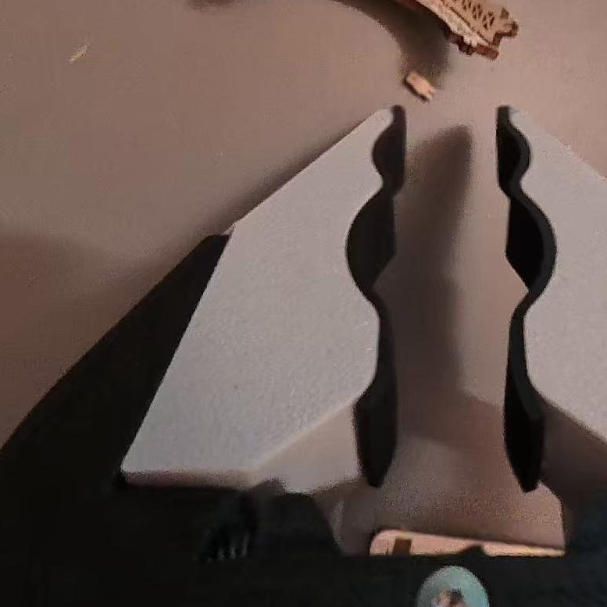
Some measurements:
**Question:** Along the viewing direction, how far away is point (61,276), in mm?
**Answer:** about 166 mm

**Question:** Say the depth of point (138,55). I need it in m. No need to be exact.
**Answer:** about 0.16 m

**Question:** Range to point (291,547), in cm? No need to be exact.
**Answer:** about 6 cm

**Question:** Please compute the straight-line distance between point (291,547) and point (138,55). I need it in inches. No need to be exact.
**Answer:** about 5 in

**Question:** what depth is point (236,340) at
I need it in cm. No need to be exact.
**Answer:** about 8 cm

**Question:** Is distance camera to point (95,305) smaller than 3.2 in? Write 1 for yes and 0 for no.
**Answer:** 0

